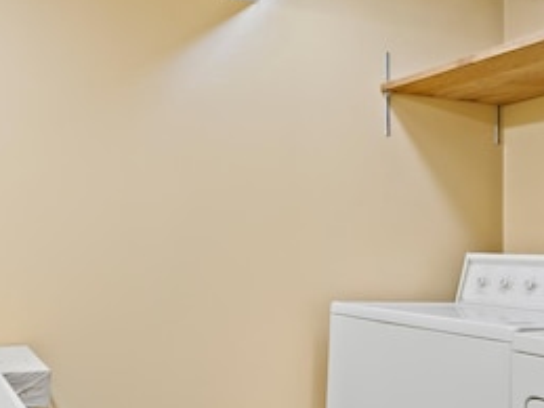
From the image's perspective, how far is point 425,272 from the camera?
8.48ft

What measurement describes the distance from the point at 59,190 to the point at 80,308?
13.9 inches

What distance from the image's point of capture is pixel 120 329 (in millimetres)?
2060

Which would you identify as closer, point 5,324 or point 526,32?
point 5,324

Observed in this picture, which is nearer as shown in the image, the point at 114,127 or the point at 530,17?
the point at 114,127

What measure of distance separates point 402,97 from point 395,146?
0.60 ft

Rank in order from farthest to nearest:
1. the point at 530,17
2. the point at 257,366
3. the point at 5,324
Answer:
the point at 530,17
the point at 257,366
the point at 5,324

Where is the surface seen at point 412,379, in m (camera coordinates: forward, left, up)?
(1.91, -0.39, -0.49)

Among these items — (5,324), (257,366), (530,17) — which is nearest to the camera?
(5,324)

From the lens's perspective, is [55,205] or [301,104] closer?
[55,205]

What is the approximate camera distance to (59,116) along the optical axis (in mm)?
2017

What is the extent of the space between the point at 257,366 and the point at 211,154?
2.34 ft

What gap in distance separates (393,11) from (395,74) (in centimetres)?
23

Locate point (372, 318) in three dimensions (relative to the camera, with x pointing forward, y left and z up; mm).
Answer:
(2092, -301, -350)

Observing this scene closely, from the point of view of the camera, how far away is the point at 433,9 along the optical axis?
2677 millimetres

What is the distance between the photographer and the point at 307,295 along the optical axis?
2.36 metres

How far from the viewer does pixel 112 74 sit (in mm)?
2095

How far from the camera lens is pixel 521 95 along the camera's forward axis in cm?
265

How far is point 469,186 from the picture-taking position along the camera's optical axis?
8.91 ft

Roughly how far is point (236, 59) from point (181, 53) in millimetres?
188

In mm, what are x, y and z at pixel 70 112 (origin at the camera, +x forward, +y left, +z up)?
(2032, 598, 266)

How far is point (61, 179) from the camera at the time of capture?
2.00m

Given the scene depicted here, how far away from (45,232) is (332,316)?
0.96 metres
